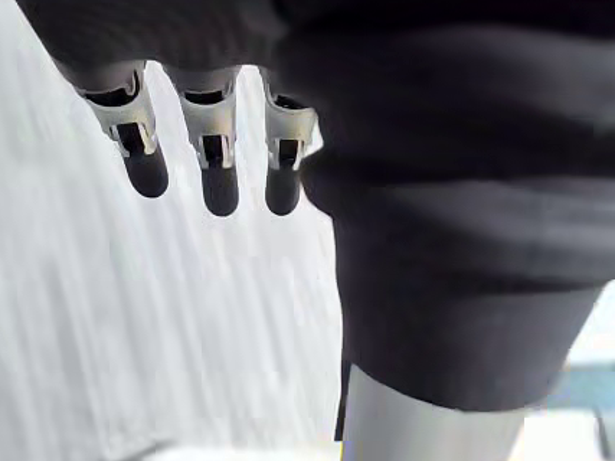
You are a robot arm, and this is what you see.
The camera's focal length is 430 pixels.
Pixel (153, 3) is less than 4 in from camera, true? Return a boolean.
True
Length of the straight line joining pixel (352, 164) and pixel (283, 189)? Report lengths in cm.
12.0 cm.
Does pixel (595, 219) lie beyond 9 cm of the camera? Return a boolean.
False
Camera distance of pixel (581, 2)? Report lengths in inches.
1.9 in.
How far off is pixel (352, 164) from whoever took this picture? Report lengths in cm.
6.3 cm.
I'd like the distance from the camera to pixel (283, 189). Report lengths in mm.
182 mm.
